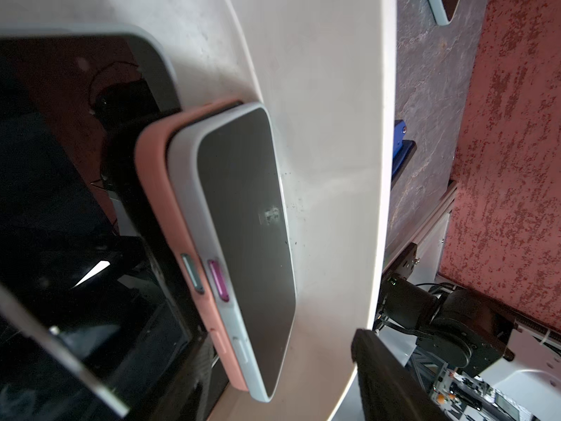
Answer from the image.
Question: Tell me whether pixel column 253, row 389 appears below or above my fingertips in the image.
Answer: Pixel column 253, row 389 appears below the fingertips in the image.

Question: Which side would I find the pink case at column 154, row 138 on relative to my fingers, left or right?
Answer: Hmm, left.

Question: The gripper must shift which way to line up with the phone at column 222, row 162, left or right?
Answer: Left, as far as I can tell.

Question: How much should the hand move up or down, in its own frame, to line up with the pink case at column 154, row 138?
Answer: Move the gripper 7.3 cm up.

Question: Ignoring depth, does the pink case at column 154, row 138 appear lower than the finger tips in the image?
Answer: No.

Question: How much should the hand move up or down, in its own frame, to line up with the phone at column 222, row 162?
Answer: Shift 6.2 cm up.

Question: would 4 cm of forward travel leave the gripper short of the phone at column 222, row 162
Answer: No

